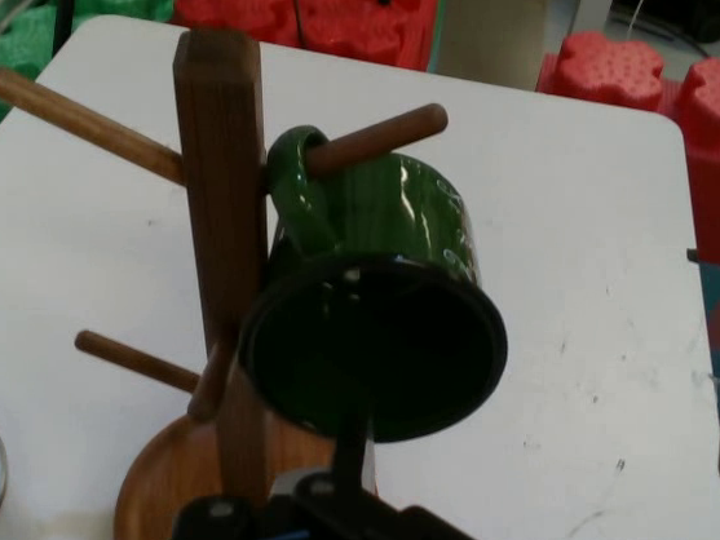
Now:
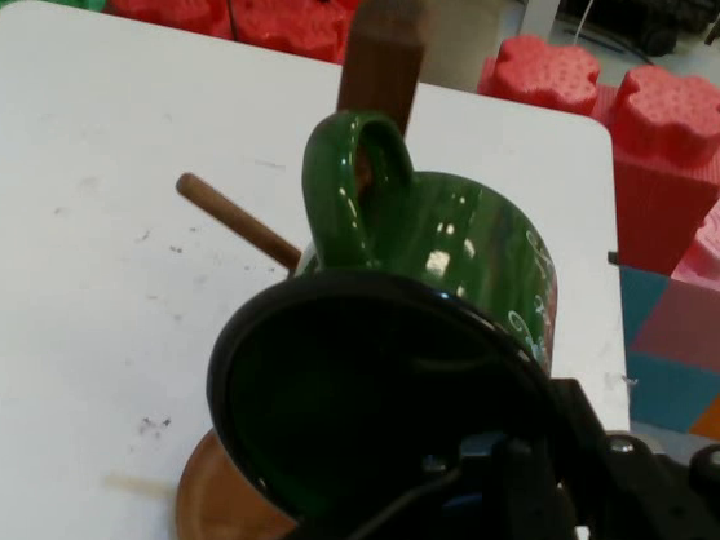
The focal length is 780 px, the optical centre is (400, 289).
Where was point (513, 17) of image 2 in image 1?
[562, 8]
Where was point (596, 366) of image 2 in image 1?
[682, 363]
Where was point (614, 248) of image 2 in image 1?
[693, 245]
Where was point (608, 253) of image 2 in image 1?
[687, 251]
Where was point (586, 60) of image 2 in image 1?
[649, 54]
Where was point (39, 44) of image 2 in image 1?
[120, 59]
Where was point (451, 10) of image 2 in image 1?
[497, 4]
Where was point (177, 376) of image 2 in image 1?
hidden
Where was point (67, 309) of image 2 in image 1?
[167, 317]
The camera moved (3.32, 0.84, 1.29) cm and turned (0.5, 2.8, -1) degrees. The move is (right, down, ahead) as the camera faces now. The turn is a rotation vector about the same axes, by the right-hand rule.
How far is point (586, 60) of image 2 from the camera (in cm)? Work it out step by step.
Match in image 1: (649, 54)
Lens distortion: small
Corrected for the turn = (649, 54) rotated by (-0.5, -2.8, 1) degrees = (611, 69)
Shift in x = 611 - 586 = 25 px
Pixels from centre = 611 - 400 = 211 px
Depth = (focal length * move right - pixels from centre * move ahead) / shift = (780 * 3.32 - 211 * 1.29) / 25 = (2589.6 - 272.19) / 25 = 2317.41 / 25 = 92.7 cm
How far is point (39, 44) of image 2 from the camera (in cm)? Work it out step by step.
Match in image 1: (120, 59)
Lens distortion: small
Corrected for the turn = (120, 59) rotated by (-0.5, -2.8, 1) degrees = (81, 57)
Shift in x = 81 - 39 = 42 px
Pixels from centre = 81 - 400 = -319 px
Depth = (focal length * move right - pixels from centre * move ahead) / shift = (780 * 3.32 - (-319) * 1.29) / 42 = (2589.6 - (-411.51)) / 42 = 3001.11 / 42 = 71.5 cm
